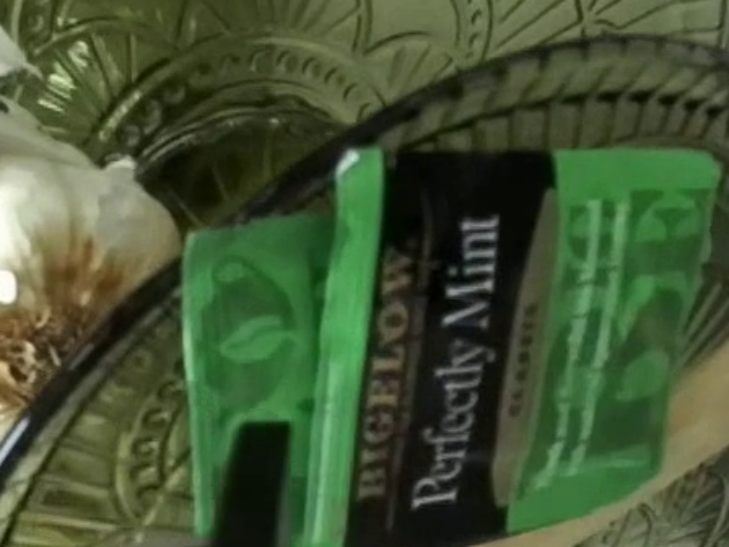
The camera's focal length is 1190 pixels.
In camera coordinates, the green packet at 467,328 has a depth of 7.1 in.
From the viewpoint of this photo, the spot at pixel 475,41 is 12.7 in away.
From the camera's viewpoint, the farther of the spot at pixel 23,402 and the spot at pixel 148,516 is the spot at pixel 23,402.
